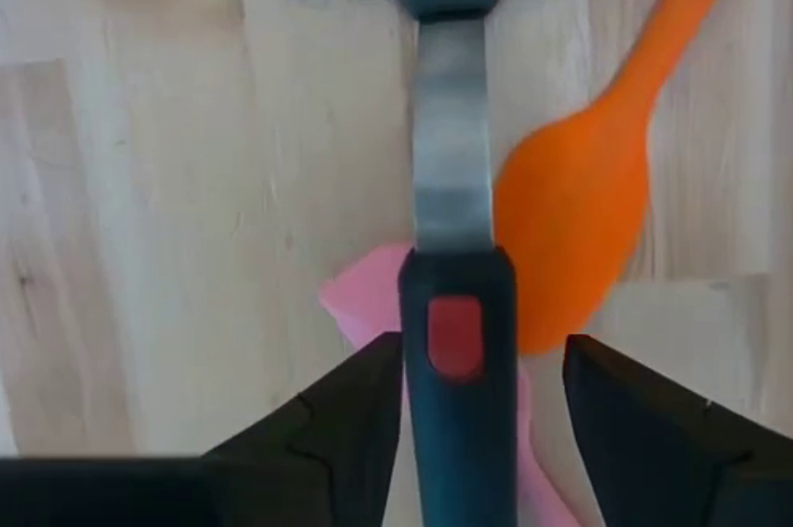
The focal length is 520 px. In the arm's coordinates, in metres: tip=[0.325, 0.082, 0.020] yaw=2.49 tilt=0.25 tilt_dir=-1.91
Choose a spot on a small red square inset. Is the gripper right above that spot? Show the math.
Small red square inset: pixel (456, 336)
Spot straight below the gripper: (486, 349)
Gap right in the picture: about -0.007 m
Gap up in the picture: about 0.003 m
Picture right, in the arm's axes = (cos(yaw), sin(yaw)) = (cos(2.49), sin(2.49)) = (-0.795, 0.606)
Picture up, in the arm's axes = (-sin(yaw), cos(yaw)) = (-0.606, -0.795)
Move = gap right * picture right + gap up * picture up = -0.007 * (-0.795, 0.606) + 0.003 * (-0.606, -0.795) = (0.004, -0.007) m
Target = tip + move = (0.325, 0.082) + (0.004, -0.007) = (0.329, 0.075) m
Length of the move = sqrt(0.004^2 + (-0.007)^2) = 0.008 m
Lined up (within 0.02 m)? 0.008 < 0.02, so yes
